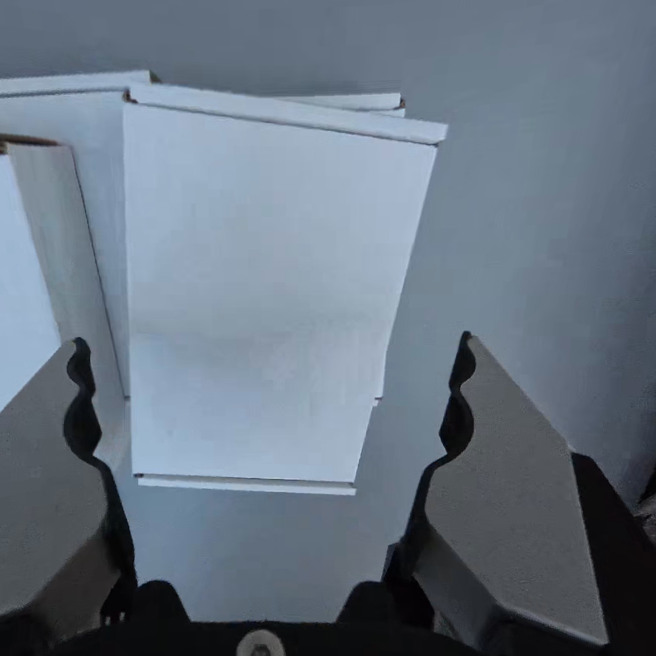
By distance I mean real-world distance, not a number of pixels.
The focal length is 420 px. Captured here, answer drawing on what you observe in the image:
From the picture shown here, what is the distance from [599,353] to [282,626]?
0.336 metres

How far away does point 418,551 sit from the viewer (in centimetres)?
7.0

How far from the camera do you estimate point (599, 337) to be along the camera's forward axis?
320 mm

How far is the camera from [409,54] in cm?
23.8

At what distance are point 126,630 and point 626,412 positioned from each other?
39.0 cm

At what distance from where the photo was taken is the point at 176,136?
13.6 cm

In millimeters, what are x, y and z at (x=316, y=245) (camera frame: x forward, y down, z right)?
(160, -29, -7)

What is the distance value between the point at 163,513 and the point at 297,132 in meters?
0.302

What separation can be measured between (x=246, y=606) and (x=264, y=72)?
42.0 centimetres

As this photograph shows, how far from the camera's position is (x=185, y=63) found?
0.218m

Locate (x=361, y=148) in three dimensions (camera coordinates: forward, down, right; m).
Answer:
(0.150, -0.059, 0.008)

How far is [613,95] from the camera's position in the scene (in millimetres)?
264

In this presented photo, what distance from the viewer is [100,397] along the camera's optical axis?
19.4 centimetres

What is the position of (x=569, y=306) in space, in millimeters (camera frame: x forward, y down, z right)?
(307, -11, 155)

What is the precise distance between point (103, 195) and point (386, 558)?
14.03 inches

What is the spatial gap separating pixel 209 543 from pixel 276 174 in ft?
1.023

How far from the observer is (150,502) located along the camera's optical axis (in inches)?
12.10

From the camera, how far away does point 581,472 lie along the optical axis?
84 mm
